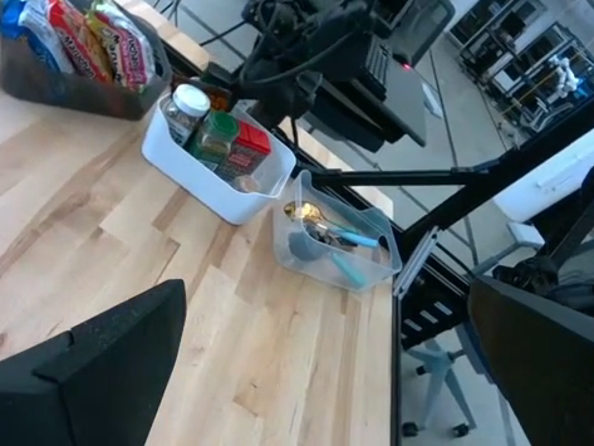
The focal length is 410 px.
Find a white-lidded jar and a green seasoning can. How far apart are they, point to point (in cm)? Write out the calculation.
White-lidded jar: pixel (183, 106), depth ≈ 49.4 cm
Green seasoning can: pixel (217, 132), depth ≈ 50.5 cm
Offset across the image ≈ 4.9 cm
Depth offset = 50.5 − 49.4 = 1.1 cm
Straight-line distance = √(offset across the image² + depth offset²) = √(4.9² + 1.1²) = 5.0 cm
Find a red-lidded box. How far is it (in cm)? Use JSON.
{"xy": [251, 150], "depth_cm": 58.0}
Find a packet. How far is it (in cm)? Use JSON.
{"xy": [126, 43], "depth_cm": 49.1}
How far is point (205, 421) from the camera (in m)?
0.399
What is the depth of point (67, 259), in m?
0.407
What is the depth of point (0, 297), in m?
0.353
